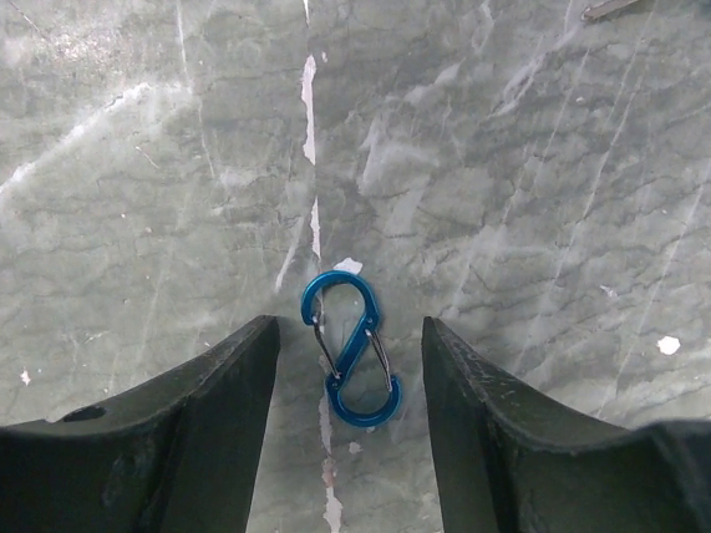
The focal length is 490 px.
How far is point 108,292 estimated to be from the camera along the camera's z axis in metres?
0.150

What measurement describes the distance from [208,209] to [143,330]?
0.141 ft

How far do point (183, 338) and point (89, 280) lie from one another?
3.3cm

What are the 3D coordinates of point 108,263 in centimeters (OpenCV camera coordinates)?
(-7.4, -0.1, 14.8)

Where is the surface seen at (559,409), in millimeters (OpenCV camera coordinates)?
(34, 24, 80)

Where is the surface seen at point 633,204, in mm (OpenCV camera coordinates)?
(89, -20, 153)

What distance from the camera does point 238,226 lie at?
5.85 inches

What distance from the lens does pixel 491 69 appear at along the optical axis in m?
0.145

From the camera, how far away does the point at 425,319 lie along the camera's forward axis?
147mm

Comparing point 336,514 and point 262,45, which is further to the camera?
point 336,514

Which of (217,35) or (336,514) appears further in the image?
(336,514)

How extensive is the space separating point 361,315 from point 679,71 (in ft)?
0.409

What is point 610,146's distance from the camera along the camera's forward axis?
15.0 centimetres

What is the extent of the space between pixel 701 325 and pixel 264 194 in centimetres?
15.1

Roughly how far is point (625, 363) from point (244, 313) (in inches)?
5.02

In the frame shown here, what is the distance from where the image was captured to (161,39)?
0.458 ft

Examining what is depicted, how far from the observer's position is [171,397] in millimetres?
85

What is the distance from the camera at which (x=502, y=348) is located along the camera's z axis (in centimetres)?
15.8

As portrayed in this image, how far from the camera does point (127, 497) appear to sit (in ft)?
0.198

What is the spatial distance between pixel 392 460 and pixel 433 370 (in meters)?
0.064
